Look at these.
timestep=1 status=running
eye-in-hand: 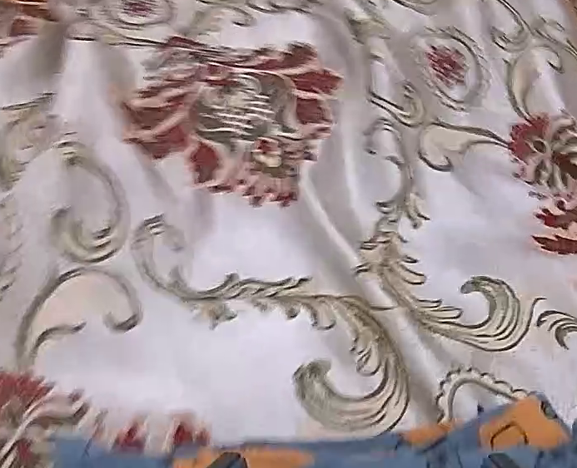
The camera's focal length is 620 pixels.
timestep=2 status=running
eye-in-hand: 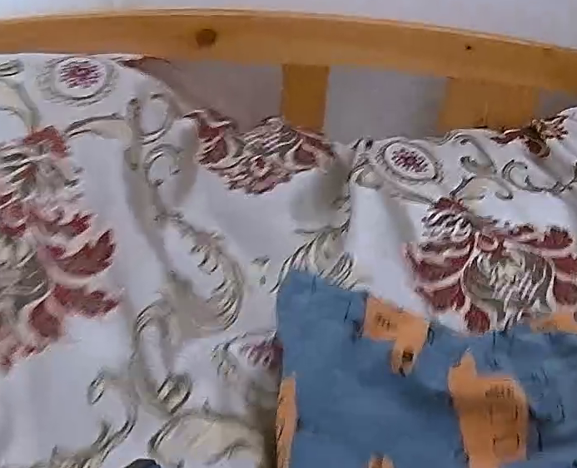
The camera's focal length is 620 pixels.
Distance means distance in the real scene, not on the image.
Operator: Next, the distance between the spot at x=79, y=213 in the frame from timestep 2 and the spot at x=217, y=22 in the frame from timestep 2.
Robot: 28.6 cm
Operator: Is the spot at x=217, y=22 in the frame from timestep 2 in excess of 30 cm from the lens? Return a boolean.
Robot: True
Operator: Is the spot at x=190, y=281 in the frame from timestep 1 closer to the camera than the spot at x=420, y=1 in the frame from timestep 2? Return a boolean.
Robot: True
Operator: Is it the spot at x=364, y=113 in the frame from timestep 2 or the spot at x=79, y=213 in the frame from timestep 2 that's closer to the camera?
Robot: The spot at x=79, y=213 in the frame from timestep 2
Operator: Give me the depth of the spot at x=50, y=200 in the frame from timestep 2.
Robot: 40.8 cm
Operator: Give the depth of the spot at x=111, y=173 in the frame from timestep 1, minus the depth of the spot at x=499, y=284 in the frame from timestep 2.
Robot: -8.8 cm
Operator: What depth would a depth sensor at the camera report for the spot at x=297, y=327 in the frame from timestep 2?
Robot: 34.2 cm
